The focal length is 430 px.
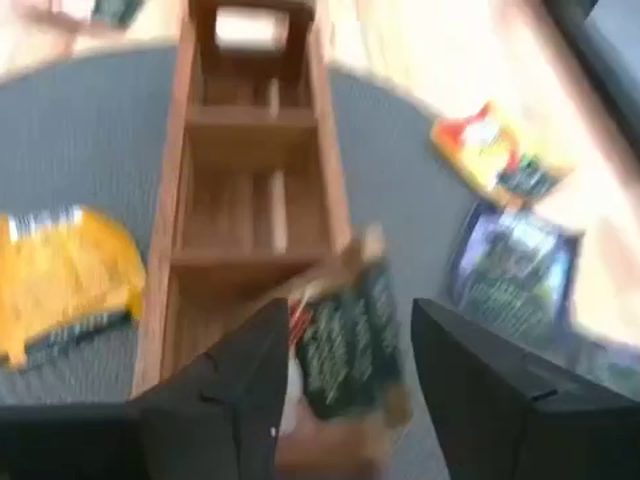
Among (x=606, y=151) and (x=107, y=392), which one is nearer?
(x=107, y=392)

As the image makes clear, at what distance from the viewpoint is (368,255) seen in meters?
0.148

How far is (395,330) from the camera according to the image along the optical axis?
131mm

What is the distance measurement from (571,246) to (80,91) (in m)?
0.307

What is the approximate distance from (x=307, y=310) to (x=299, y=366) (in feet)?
0.064

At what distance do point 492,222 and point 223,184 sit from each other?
150 millimetres

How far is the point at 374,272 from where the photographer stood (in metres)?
0.143

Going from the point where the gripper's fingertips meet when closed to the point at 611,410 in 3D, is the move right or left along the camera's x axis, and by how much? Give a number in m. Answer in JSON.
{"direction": "right", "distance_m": 0.023}

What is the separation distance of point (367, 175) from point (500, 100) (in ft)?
0.451

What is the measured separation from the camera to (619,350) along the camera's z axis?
220 millimetres

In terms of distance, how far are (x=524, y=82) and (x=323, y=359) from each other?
11.92 inches

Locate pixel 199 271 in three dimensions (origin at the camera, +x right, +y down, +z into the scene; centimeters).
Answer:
(-4.7, 1.2, 16.8)

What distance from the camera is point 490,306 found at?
0.722 ft

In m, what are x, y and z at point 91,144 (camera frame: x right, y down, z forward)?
(-0.132, -0.055, 0.246)

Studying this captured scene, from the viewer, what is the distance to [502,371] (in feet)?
0.225

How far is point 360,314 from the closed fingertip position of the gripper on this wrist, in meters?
0.029

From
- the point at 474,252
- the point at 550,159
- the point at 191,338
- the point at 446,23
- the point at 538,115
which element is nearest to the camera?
the point at 191,338

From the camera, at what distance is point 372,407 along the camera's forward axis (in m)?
0.122

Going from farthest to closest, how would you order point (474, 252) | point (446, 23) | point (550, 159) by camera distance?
point (446, 23) > point (550, 159) > point (474, 252)

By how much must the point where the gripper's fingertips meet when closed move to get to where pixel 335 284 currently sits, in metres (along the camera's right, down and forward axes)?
(-0.004, -0.004, 0.041)

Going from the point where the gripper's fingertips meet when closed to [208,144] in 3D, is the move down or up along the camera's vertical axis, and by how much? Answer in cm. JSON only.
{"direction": "up", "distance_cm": 6.7}

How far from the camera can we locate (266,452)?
0.077 metres

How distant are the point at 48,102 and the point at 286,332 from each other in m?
0.254

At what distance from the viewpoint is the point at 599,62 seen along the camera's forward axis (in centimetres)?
34.5

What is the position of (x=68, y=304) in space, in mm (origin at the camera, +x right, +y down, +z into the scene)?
(-109, 28, 184)

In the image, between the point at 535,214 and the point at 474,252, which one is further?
the point at 535,214
